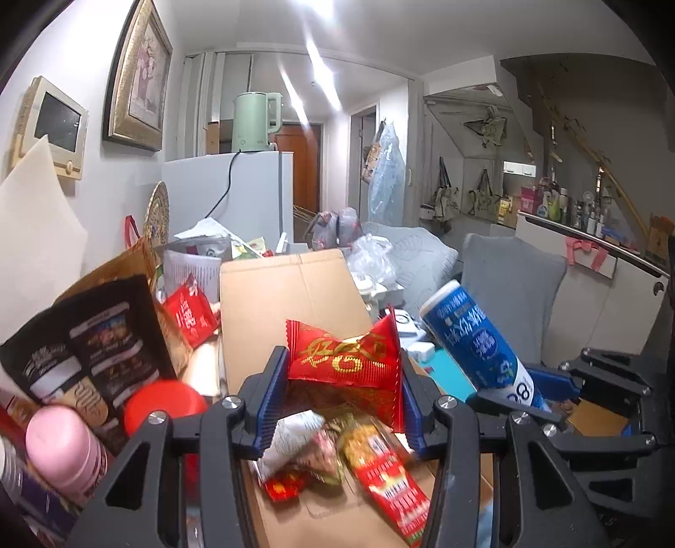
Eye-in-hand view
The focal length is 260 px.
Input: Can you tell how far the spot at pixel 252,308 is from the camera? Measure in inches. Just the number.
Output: 14.9
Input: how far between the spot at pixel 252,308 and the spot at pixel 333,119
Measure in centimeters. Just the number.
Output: 358.2
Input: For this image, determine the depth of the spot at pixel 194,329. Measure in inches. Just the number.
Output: 15.9
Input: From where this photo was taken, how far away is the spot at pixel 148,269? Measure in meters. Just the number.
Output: 0.259
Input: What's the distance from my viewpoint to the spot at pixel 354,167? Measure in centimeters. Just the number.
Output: 296.5
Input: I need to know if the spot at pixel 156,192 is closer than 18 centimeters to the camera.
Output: no
